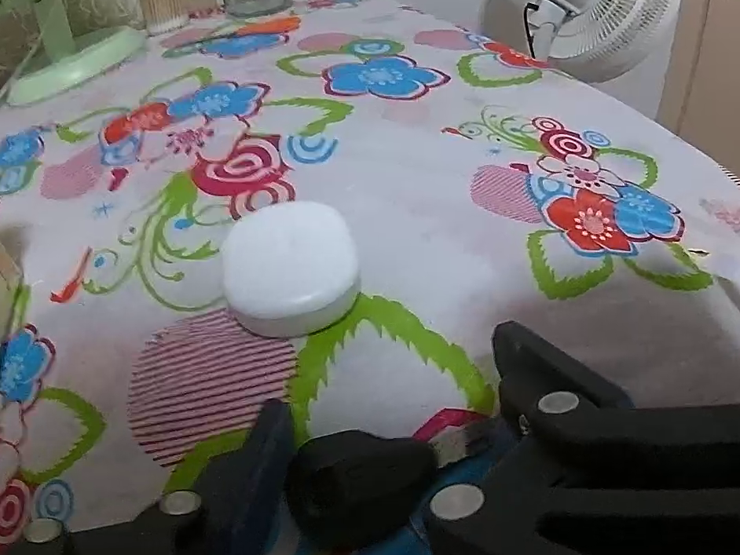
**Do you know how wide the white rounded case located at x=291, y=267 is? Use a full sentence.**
Edge to edge, the white rounded case located at x=291, y=267 spans 45 millimetres.

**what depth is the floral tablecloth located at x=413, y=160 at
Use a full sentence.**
From the lens, the floral tablecloth located at x=413, y=160 is about 220 millimetres away.

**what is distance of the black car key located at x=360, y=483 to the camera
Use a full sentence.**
The black car key located at x=360, y=483 sits 109 millimetres from the camera.

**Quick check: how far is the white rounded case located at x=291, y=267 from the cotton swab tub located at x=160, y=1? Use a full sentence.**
A straight line from the white rounded case located at x=291, y=267 to the cotton swab tub located at x=160, y=1 would be 496 millimetres long.

